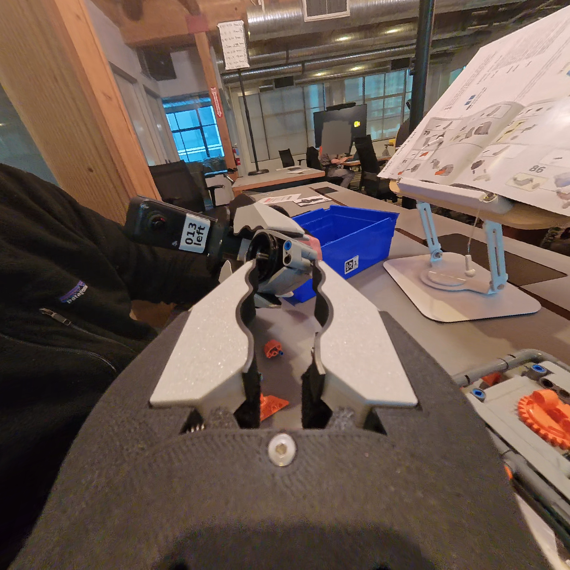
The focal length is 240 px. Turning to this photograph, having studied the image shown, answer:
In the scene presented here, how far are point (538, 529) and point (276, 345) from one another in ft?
0.91

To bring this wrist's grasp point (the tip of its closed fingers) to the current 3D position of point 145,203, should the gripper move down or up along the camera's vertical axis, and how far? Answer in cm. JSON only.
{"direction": "up", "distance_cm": 6.0}

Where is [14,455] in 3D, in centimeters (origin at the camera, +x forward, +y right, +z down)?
(20.3, -22.9, 14.5)

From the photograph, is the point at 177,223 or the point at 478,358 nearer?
the point at 177,223

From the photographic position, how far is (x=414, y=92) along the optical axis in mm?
929

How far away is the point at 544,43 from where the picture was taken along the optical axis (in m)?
0.34

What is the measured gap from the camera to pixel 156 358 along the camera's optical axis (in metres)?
0.07

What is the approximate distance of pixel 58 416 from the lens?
0.771 feet

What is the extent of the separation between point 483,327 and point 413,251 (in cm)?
27.4

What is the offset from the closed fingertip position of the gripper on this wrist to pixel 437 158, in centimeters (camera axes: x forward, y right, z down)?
(24.1, 25.0, -19.2)

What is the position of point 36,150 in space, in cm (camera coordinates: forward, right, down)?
(283.6, -294.2, -159.3)

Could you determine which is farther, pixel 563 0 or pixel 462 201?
pixel 563 0

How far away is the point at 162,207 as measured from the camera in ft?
0.76

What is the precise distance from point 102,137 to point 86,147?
0.05m

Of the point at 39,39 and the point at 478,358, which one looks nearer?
the point at 478,358

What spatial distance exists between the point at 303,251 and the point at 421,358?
8.4cm

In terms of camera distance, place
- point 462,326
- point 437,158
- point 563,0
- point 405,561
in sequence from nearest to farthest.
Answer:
point 405,561
point 462,326
point 437,158
point 563,0

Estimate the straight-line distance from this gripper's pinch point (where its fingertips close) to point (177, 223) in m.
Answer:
0.15

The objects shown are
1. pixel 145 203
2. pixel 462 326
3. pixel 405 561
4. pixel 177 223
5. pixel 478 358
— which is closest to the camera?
pixel 405 561

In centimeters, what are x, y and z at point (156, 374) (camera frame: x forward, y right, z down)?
(6.9, -3.7, 2.6)

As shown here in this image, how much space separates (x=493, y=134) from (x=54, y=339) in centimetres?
60.4

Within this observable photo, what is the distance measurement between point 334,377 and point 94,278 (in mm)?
392

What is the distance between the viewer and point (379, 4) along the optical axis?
355.6cm

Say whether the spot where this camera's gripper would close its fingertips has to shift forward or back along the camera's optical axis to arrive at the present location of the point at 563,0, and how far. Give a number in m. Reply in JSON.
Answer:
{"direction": "forward", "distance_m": 4.003}

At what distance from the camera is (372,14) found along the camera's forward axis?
3.66m

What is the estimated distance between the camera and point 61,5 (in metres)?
0.49

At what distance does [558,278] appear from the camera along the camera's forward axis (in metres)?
0.41
